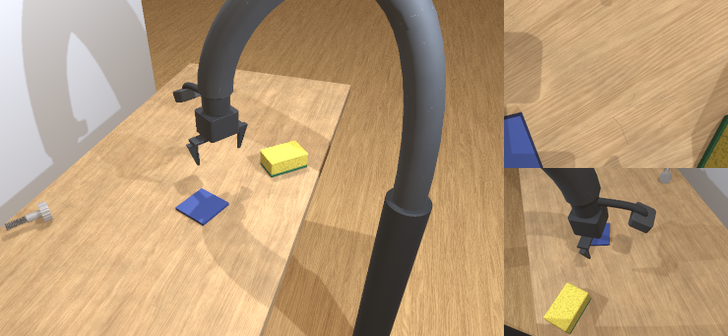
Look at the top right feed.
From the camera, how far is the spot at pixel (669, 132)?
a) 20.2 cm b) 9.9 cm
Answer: a) 20.2 cm
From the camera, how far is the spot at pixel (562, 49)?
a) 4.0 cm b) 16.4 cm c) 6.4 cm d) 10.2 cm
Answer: b) 16.4 cm
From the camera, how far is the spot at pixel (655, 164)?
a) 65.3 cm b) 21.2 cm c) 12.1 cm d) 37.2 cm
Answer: b) 21.2 cm
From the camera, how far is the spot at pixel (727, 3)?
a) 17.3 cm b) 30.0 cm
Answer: a) 17.3 cm
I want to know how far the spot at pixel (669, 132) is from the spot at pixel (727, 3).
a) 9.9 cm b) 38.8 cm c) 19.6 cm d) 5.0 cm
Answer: a) 9.9 cm
